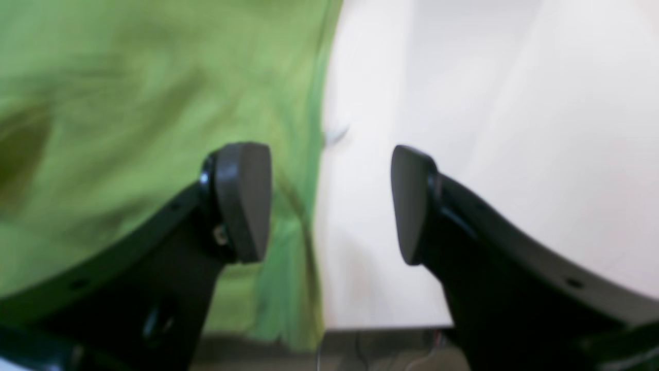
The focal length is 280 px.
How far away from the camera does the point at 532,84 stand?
9.37 inches

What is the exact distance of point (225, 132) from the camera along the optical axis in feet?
0.548

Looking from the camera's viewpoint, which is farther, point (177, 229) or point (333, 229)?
point (333, 229)

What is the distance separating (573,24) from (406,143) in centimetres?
20.4

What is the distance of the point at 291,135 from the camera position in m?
0.178

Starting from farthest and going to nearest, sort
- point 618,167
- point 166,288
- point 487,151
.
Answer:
point 618,167
point 487,151
point 166,288

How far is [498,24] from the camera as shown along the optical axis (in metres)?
0.223

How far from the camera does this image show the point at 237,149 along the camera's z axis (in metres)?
0.084

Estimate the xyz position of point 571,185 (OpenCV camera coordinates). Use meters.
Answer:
(0.224, -0.001, 0.260)

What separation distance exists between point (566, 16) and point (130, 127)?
35.1cm

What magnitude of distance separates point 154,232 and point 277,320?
0.446ft

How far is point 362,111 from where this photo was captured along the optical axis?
19.2cm

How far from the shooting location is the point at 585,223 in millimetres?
269

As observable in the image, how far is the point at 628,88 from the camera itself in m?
0.280

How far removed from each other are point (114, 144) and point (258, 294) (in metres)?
0.118

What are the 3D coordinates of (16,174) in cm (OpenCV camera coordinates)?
(-15.8, -0.6, 14.0)

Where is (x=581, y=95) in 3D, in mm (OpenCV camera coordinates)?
(232, -84, 258)

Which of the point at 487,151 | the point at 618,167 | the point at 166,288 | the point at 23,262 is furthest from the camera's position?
the point at 618,167

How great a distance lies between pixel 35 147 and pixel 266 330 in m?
0.161

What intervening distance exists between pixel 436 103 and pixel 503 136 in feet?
0.229

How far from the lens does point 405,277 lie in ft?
0.688

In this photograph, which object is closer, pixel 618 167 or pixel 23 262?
pixel 23 262
